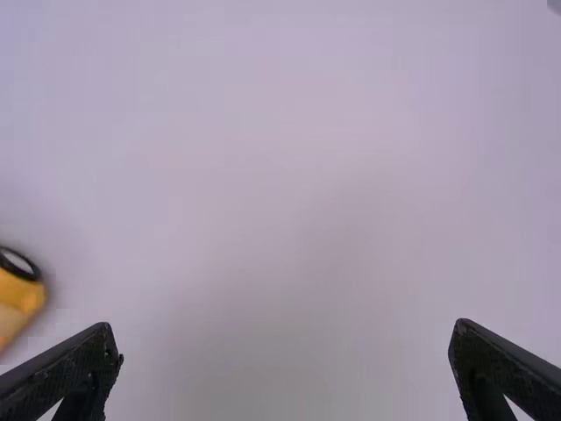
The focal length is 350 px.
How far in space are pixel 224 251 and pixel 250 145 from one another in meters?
0.068

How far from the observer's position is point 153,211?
7.80 inches

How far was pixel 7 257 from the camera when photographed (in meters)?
0.168

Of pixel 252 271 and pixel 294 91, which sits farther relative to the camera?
pixel 294 91

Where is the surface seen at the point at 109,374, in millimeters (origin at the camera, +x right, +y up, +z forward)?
(-47, -43, 92)

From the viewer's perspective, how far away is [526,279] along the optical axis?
0.738 ft

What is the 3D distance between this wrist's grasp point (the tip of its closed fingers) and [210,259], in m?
0.111

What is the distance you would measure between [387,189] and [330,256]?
5.9 cm

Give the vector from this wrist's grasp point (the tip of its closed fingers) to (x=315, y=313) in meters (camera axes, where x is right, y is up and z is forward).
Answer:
(0.019, -0.023, 0.105)

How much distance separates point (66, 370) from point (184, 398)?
12.3 cm

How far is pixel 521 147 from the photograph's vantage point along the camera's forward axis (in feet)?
0.811

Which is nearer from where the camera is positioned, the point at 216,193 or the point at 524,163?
the point at 216,193

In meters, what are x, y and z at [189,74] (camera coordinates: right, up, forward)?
(-0.059, 0.090, 0.220)

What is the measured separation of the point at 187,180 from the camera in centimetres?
20.5

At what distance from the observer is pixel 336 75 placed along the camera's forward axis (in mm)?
237

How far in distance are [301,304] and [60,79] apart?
19.9 centimetres

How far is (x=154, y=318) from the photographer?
0.186 m

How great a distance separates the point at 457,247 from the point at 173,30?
0.768ft

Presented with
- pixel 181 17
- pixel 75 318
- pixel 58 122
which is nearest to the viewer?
pixel 75 318

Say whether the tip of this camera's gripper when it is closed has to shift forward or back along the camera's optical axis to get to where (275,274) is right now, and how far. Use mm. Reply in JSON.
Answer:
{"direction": "forward", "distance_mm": 106}

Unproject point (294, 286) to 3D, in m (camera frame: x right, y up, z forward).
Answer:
(0.007, -0.042, 0.201)

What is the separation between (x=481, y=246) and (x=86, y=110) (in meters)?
0.264

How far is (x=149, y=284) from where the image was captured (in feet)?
0.621

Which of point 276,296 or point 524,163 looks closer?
point 276,296

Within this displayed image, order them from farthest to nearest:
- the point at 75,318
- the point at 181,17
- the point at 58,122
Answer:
the point at 181,17 → the point at 58,122 → the point at 75,318

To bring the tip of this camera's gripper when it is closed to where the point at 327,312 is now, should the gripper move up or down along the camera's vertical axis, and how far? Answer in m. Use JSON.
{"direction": "down", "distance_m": 0.022}

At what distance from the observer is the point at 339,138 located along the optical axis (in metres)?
0.227
